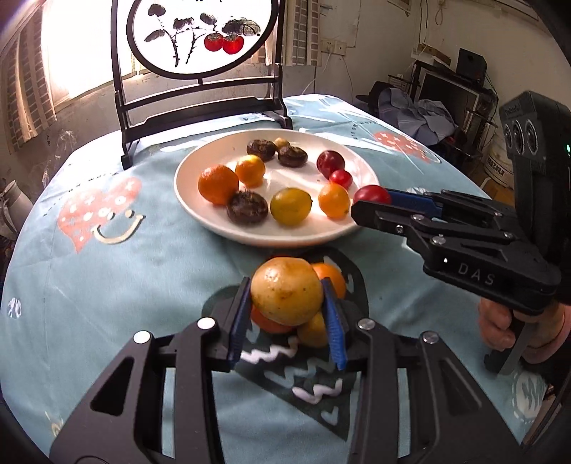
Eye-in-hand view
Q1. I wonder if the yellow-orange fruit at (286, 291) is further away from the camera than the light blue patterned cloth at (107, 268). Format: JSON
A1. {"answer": false}

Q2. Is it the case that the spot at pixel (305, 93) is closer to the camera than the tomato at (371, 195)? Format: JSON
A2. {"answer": false}

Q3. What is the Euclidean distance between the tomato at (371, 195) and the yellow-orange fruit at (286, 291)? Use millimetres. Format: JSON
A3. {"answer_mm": 95}

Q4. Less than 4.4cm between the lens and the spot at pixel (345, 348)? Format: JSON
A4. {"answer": false}

